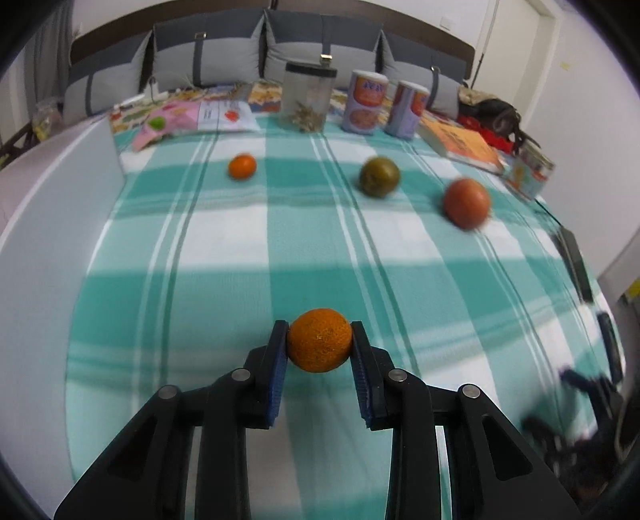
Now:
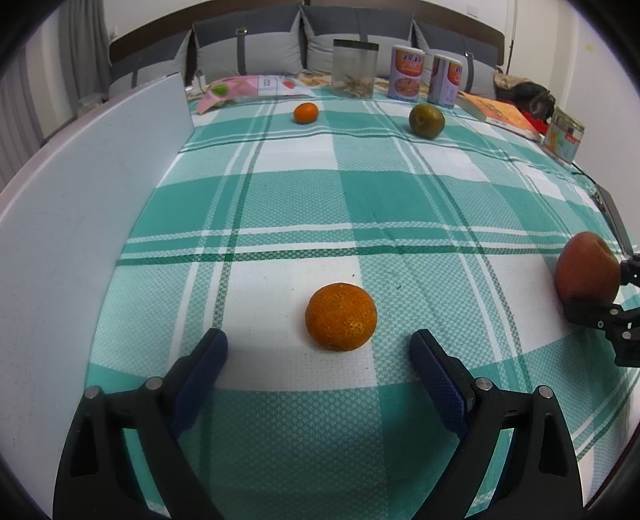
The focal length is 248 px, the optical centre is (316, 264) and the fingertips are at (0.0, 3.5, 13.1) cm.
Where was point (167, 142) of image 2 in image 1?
[93, 211]
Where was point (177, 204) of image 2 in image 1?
[106, 308]
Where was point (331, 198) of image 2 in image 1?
[258, 320]
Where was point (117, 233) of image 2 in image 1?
[57, 336]
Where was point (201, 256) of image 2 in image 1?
[138, 386]
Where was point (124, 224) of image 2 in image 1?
[61, 324]
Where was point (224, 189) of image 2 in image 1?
[149, 293]
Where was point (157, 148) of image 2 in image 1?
[83, 218]
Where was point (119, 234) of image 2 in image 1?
[60, 337]
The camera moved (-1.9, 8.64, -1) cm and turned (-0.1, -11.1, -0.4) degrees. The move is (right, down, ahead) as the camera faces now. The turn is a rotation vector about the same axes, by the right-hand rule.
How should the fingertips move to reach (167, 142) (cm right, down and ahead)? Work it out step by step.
Match in image 1: (93, 211)
Lens distortion: too large to triangulate
Depth by eye: about 22.0 cm
Right of the camera: about -17.1 cm
Down from the camera: about -14.0 cm
From the fingertips = (right, down, depth) - fingertips = (-17.1, -14.0, 22.0) - (0.0, 3.5, 13.1) = (-17.1, -17.5, 8.9) cm
Between the fingers? no
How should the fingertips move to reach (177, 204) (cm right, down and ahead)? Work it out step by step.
Match in image 1: (106, 308)
Lens distortion: too large to triangulate
Depth by eye: about 18.4 cm
Right of the camera: about -12.0 cm
Down from the camera: about -5.2 cm
From the fingertips = (right, down, depth) - fingertips = (-12.0, -5.2, 18.4) - (0.0, 3.5, 13.1) = (-12.0, -8.7, 5.3) cm
Between the fingers? no
